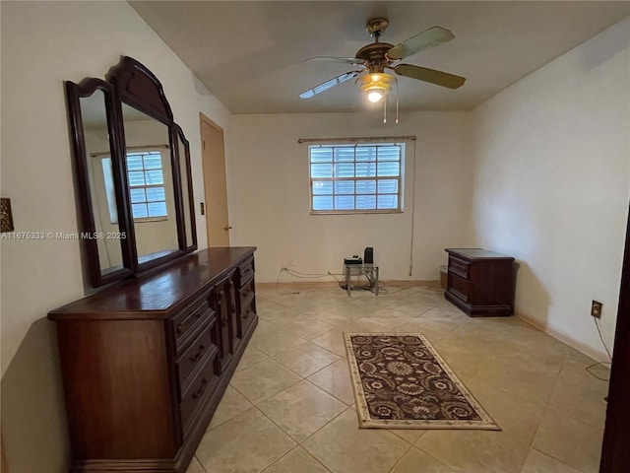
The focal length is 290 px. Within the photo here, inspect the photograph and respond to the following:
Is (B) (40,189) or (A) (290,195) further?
(A) (290,195)

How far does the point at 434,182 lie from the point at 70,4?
3950 mm

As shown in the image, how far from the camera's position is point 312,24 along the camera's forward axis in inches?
77.2

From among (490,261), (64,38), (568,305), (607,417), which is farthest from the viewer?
(490,261)

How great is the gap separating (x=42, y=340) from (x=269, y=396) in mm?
1224

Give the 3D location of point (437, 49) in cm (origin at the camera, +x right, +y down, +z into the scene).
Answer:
(98, -149, 234)

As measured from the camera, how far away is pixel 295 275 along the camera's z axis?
4301mm

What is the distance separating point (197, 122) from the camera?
111 inches

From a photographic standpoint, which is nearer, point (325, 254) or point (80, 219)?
point (80, 219)

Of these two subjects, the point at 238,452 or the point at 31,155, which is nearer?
the point at 31,155

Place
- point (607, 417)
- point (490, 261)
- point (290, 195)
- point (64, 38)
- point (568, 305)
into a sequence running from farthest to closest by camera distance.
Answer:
point (290, 195) → point (490, 261) → point (568, 305) → point (64, 38) → point (607, 417)

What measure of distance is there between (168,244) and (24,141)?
3.80 ft

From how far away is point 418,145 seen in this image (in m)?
4.07

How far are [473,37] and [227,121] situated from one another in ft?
9.13

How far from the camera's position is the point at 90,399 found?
1272 mm

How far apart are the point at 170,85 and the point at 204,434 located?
240 centimetres

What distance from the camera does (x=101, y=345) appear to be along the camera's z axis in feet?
4.06

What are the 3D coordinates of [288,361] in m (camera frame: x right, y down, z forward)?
(-0.20, 0.97, 2.30)

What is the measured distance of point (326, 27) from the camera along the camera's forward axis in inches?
78.6

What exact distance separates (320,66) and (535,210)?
2439 millimetres

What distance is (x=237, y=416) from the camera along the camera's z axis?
1.72m

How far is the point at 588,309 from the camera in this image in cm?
232

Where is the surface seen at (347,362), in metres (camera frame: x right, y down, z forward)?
(0.25, 0.97, 2.27)
